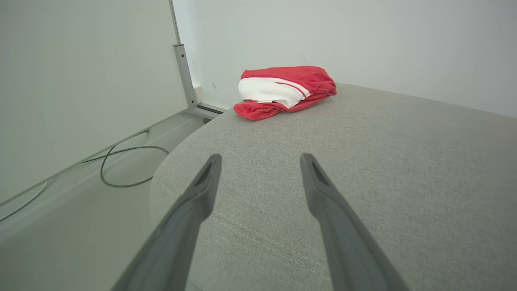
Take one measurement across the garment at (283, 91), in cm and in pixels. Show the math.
Actual size ~ 18.4 cm
Edge pixels: (241, 96), (335, 87)
Apparent size = sqrt((335 - 241)**2 + (96 - 87)**2) = 94 px
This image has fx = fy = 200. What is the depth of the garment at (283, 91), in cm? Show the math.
Depth = focal length * actual size / apparent size = 200 * 18.4 / 94 = 39.1 cm
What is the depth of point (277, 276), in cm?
20.4
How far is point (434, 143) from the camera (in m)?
0.282
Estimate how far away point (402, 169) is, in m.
0.250
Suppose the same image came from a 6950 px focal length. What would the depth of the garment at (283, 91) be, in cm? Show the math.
Depth = focal length * actual size / apparent size = 6950 * 18.4 / 94 = 1360.4 cm
